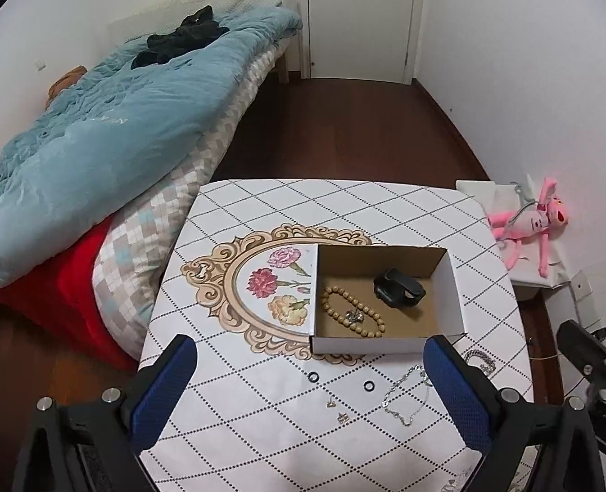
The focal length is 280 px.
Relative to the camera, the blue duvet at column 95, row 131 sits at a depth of 15 inches.
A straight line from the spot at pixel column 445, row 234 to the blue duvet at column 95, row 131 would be 26 inches long.
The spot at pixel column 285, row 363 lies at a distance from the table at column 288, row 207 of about 10 inches.
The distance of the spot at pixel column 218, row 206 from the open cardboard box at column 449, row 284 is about 16 inches.
